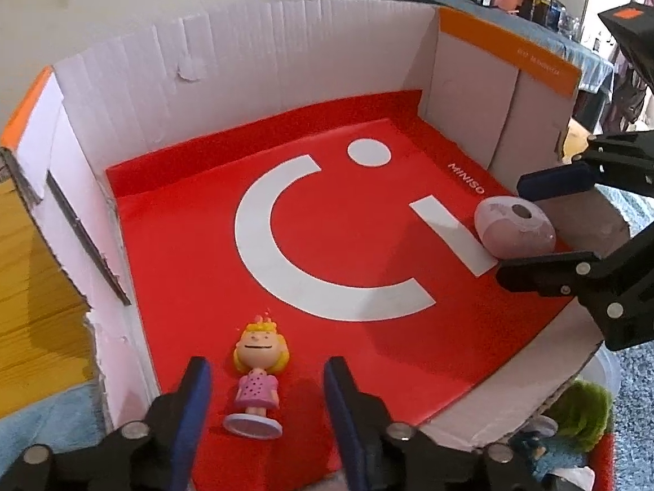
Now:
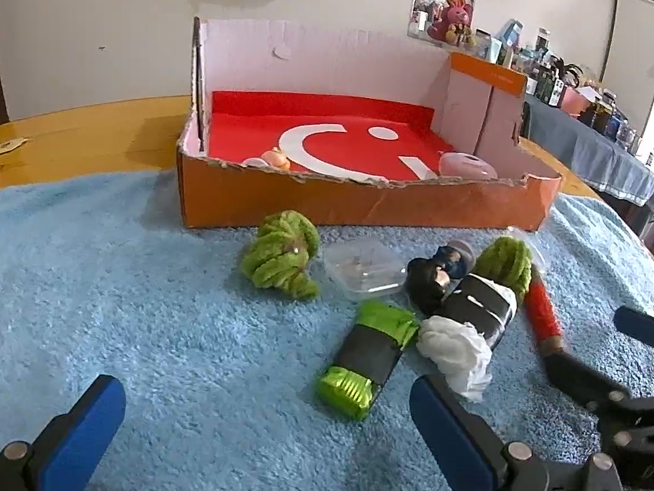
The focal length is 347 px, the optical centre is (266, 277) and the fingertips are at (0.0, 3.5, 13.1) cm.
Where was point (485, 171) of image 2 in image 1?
[547, 237]
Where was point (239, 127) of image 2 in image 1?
[165, 215]
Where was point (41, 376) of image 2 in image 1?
out of view
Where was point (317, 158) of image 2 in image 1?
[304, 271]
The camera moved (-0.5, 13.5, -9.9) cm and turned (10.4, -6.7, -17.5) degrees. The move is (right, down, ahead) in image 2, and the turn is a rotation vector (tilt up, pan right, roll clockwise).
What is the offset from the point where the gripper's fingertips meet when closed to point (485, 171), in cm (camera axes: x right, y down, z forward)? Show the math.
In image 1: (547, 237)
Lens distortion: too large to triangulate
Estimated depth ≈ 22.6 cm
Right of the camera ≈ 17.4 cm
Down from the camera ≈ -8.4 cm
Offset = (right, down, depth) - fingertips = (17.4, -8.4, 22.6) - (0.0, 3.5, 13.1) = (17.4, -11.9, 9.5) cm
Between the fingers? no
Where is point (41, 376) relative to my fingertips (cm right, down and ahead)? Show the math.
In image 1: out of view, so can't triangulate
Estimated depth ≈ 12.3 cm
Right of the camera ≈ -9.8 cm
Down from the camera ≈ 4.3 cm
Offset = (right, down, depth) - fingertips = (-9.8, 4.3, 12.3) - (0.0, 3.5, 13.1) = (-9.8, 0.8, -0.8) cm
Between the fingers? no
